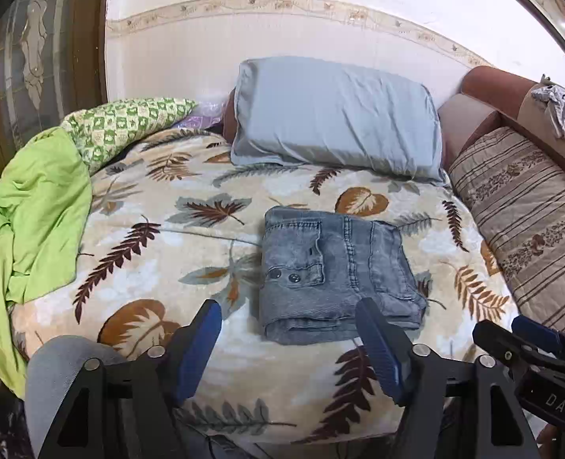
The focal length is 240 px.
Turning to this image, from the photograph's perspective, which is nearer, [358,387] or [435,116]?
[358,387]

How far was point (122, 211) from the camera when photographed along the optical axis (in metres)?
0.433

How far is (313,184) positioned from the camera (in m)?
0.599

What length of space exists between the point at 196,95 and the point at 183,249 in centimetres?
84.9

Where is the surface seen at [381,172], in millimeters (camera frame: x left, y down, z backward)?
(-292, -171, -680)

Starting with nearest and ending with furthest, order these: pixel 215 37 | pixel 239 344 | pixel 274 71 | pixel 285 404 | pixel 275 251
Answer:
pixel 285 404, pixel 239 344, pixel 275 251, pixel 274 71, pixel 215 37

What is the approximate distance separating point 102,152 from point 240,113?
405mm

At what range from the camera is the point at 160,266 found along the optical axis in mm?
348

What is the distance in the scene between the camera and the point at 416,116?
65.3cm

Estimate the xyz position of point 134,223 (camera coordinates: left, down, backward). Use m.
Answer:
(0.282, -0.013, -0.412)

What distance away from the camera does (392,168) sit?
0.650 meters

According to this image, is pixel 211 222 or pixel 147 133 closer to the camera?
pixel 211 222

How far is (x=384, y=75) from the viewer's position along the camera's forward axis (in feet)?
2.153

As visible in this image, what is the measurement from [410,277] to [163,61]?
3.873ft

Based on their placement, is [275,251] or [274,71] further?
[274,71]

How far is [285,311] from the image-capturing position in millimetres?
262

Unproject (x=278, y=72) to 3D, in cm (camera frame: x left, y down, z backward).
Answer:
(1.3, -47.1, -63.5)

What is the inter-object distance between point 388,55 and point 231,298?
1083mm

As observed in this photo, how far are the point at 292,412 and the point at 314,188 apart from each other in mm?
475

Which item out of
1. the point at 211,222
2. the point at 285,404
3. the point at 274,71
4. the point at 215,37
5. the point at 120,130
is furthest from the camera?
the point at 215,37

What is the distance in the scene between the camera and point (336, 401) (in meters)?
0.236

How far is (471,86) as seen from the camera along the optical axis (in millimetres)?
725

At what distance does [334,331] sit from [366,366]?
0.065 m
